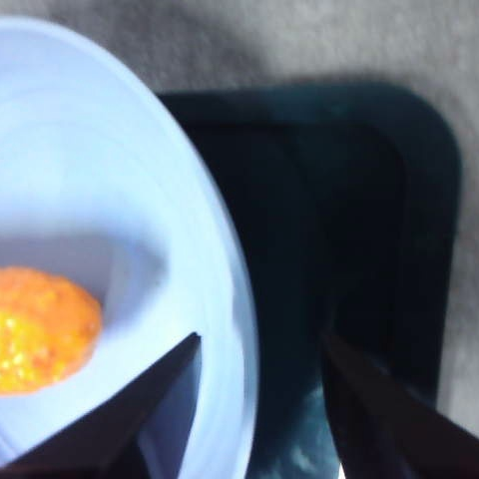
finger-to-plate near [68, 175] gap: 10.1 centimetres
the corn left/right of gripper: left
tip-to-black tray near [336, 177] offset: 2.1 centimetres to the right, 4.2 centimetres up, 2.2 centimetres forward
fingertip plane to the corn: 1.4 centimetres
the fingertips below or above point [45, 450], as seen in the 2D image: above
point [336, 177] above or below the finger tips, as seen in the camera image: above
